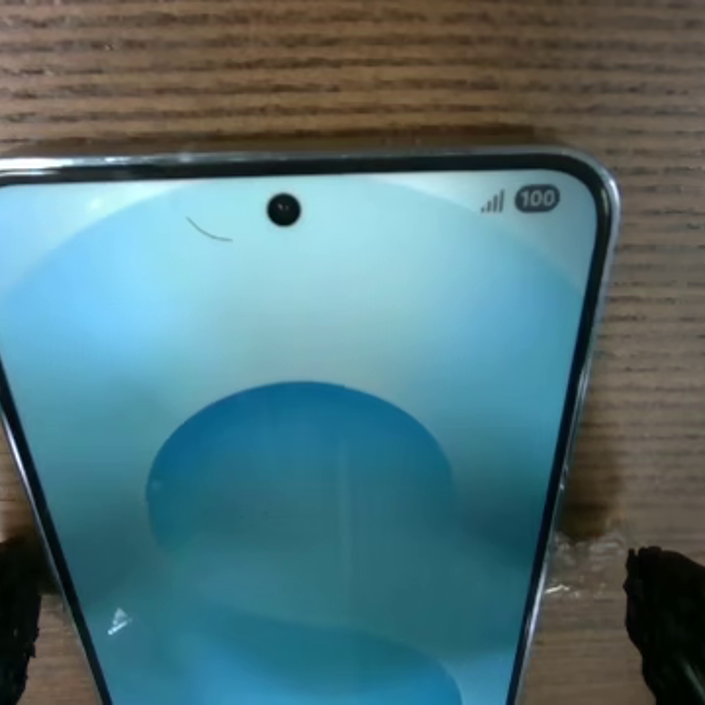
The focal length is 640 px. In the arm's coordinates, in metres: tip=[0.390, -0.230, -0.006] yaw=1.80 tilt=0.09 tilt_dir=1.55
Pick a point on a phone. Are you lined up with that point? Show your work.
Phone: pixel (286, 326)
Where the gripper would land: (339, 578)
Error right in the picture ≈ -0.006 m
Error up in the picture ≈ 0.043 m
Picture right, in the arm's axes = (cos(yaw), sin(yaw)) = (cos(1.80), sin(1.80)) = (-0.227, 0.974)
Picture up, in the arm's axes = (-sin(yaw), cos(yaw)) = (-0.974, -0.227)
Move = error right * picture right + error up * picture up = -0.006 * (-0.227, 0.974) + 0.043 * (-0.974, -0.227) = (-0.041, -0.016) m
Target = tip + move = (0.390, -0.230) + (-0.041, -0.016) = (0.349, -0.246) m
Distance to move = sqrt((-0.041)^2 + (-0.016)^2) = 0.044 m
Lined up (within 0.02 m)? 0.044 >= 0.02, so no
